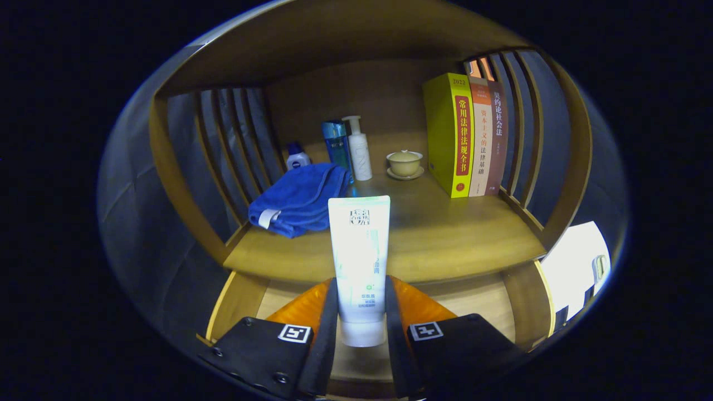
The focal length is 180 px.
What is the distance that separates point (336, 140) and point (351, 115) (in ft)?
0.34

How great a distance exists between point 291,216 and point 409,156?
1.001ft

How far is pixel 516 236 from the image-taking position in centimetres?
21.7

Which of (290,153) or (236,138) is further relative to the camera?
(290,153)

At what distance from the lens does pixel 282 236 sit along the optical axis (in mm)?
316

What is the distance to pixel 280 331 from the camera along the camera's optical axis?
56 mm

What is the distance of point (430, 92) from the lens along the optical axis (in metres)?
0.32

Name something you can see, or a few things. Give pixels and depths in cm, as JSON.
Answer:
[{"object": "folded blue towel", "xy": [298, 200], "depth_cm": 30.9}, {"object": "small blue-capped bottle", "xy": [297, 157], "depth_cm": 46.2}, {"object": "open drawer", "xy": [479, 304], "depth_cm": 22.9}, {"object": "blue bottle", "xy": [336, 145], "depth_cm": 41.1}, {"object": "saucer", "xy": [413, 176], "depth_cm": 43.3}, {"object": "white pump bottle", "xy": [359, 150], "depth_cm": 43.6}]

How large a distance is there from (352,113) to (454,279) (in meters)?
0.47

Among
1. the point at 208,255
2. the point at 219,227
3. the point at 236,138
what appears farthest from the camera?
the point at 219,227

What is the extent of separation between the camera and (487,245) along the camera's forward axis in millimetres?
222

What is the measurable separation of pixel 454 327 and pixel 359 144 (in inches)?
17.59

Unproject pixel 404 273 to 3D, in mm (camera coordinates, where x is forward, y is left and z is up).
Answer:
(216, -55, -97)

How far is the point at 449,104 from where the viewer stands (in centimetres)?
25.2

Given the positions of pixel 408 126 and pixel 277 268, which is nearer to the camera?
pixel 277 268

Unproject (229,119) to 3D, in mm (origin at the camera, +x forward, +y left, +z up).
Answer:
(285, 299, 231)

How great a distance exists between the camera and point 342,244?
115 millimetres

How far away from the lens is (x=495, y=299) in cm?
22.6
